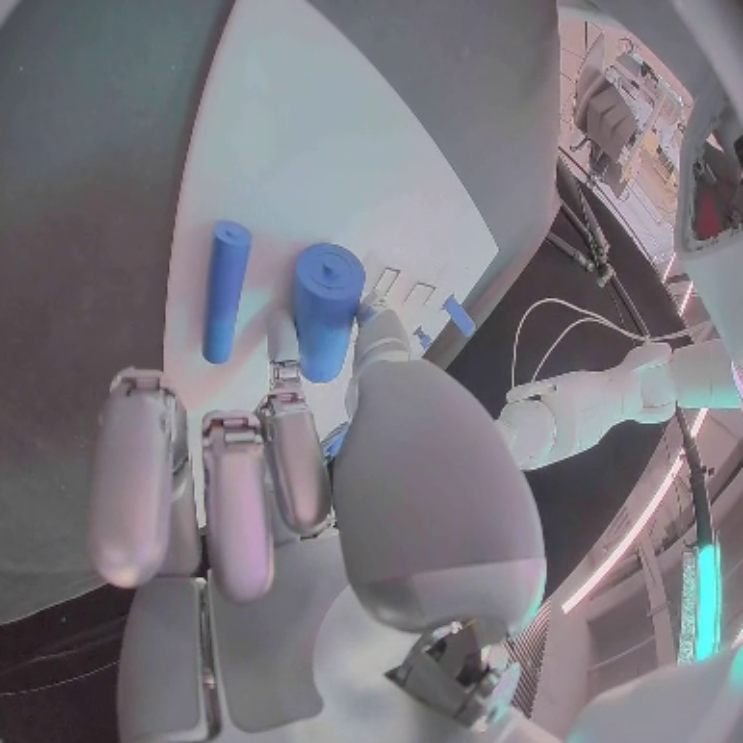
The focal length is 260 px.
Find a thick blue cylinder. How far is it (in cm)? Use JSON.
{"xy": [230, 239], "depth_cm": 7.6}
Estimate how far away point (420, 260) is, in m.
0.188
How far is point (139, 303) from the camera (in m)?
0.082
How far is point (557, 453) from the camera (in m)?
0.314
